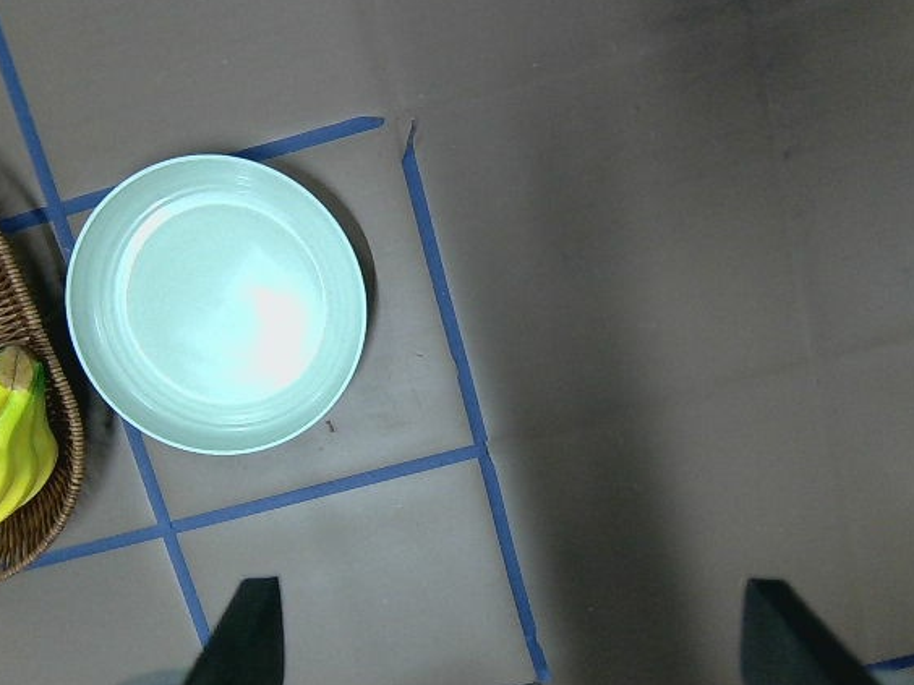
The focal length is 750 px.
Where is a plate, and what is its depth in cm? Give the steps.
Pixel: (217, 303)
Edges: (147, 167), (284, 441)
Size in pixels = √((284 − 147)² + (441 − 167)²) = 306 px
True size ≈ 19.8 cm
Depth = focal length × true size ÷ size in pixels = 750 × 19.8 ÷ 306 = 48.5 cm
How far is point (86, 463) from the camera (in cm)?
53.1
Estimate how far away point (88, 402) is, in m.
0.524
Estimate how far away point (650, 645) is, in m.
0.559
